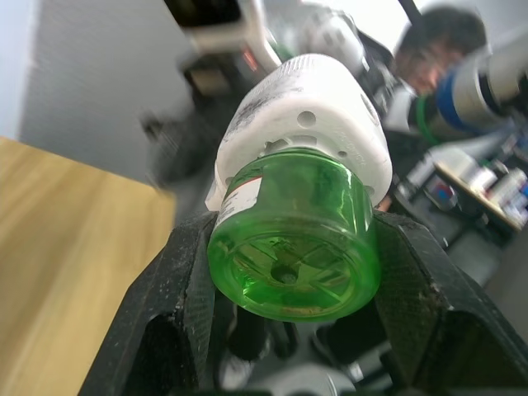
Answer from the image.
<question>How wide is the round translucent green bottle where the fingers would close on it (cm)? Tell me briefly.</question>
<answer>Approximately 4.0 centimeters.</answer>
<question>Looking at this photo, what's the depth of the round translucent green bottle (cm)? Tell me briefly.</question>
<answer>Somewhere near 7.6 centimeters.</answer>
